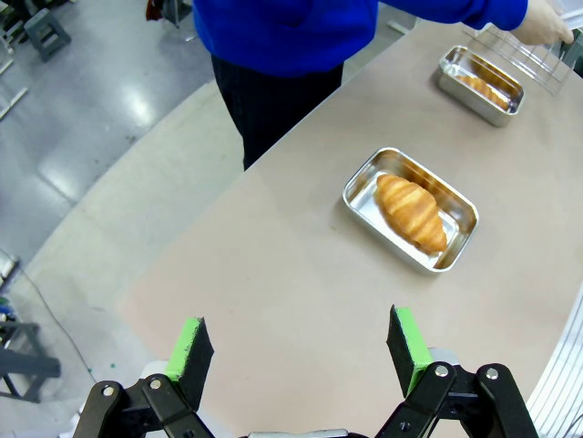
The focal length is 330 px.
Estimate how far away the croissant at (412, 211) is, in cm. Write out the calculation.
Real size ~ 13.0 cm
Edges: (377, 185), (446, 237)
Size in pixels = sqrt((446 - 377)**2 + (237 - 185)**2) = 86 px
Depth = focal length * real size / size in pixels = 330 * 13.0 / 86 = 49.9 cm
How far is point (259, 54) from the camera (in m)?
0.508
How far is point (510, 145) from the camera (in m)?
0.543
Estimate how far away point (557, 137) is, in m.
0.552
